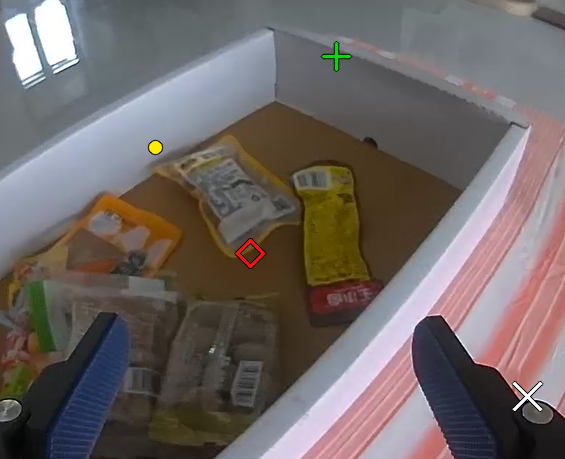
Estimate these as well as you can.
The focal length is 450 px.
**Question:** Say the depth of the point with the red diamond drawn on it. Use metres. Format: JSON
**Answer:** {"estimate_m": 0.375}

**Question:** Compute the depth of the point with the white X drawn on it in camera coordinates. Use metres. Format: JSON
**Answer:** {"estimate_m": 0.280}

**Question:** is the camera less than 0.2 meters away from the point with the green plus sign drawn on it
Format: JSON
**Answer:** {"estimate": false}

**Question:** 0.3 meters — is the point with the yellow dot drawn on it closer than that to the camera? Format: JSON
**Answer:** {"estimate": false}

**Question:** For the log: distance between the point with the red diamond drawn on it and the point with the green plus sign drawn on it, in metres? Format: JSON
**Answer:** {"estimate_m": 0.218}

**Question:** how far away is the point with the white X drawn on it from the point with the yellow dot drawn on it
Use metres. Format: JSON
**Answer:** {"estimate_m": 0.401}

